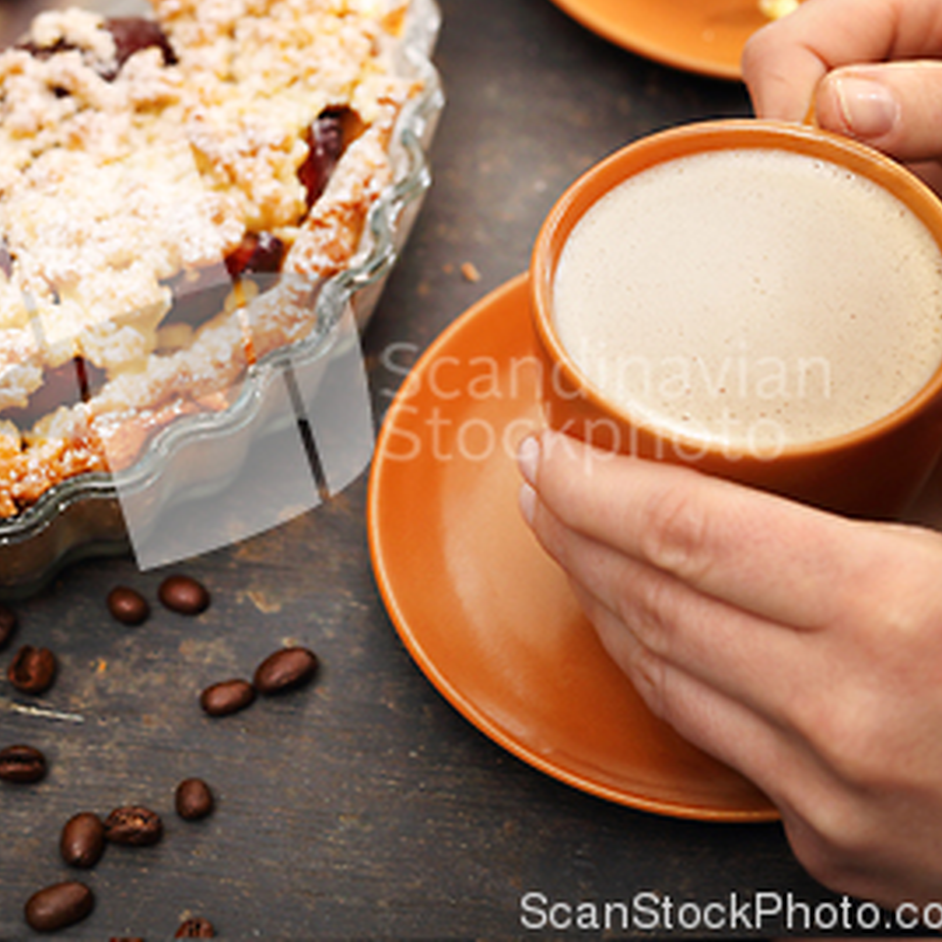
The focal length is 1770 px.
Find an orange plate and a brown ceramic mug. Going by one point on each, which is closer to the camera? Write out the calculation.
Orange plate: pixel (523, 593), depth ≈ 39.3 cm
Brown ceramic mug: pixel (793, 467), depth ≈ 31.3 cm
Compare the depths: 31.3 < 39.3
Answer: brown ceramic mug
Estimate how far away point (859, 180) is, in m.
0.343
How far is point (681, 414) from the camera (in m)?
0.324
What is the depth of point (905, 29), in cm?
40.0
